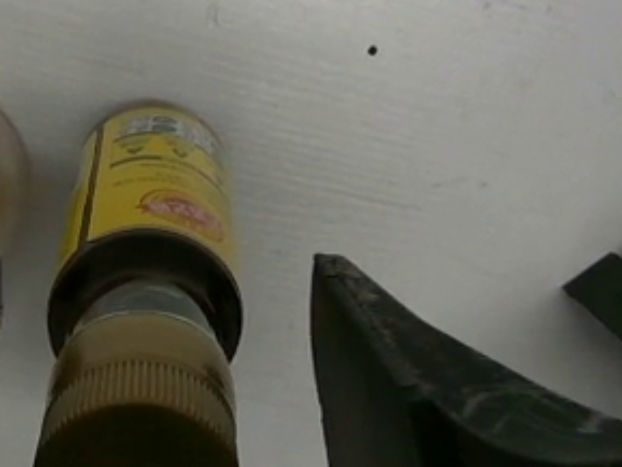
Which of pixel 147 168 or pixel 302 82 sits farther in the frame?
pixel 302 82

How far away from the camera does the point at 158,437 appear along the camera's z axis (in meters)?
0.109

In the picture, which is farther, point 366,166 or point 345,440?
point 366,166

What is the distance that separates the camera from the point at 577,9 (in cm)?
25.7

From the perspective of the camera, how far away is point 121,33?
236 millimetres

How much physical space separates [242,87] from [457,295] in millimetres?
98

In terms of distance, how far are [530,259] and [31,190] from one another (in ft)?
0.520

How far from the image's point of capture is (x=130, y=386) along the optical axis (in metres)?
0.110

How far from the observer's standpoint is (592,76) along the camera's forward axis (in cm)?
26.4

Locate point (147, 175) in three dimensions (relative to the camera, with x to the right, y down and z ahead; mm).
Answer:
(-35, -13, 179)

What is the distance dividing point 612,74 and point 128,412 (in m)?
0.206

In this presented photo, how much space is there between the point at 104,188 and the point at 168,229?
2.9 centimetres

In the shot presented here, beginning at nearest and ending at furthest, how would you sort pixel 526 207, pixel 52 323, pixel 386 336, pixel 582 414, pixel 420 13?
pixel 582 414 < pixel 386 336 < pixel 52 323 < pixel 420 13 < pixel 526 207

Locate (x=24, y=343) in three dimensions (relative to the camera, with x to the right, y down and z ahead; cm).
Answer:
(-9.2, 3.6, 26.5)

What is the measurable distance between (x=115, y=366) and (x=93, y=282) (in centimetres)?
3.6

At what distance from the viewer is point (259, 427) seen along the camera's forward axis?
0.289m

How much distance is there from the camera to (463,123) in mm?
263

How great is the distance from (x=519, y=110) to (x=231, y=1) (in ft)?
0.307

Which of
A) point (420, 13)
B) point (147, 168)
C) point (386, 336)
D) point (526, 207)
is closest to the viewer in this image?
point (386, 336)

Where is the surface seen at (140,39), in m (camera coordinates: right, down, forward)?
(-0.049, -0.056, 0.238)

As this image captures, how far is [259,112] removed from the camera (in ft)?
0.825

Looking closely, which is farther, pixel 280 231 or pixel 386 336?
pixel 280 231

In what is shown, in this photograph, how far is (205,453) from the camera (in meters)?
0.111
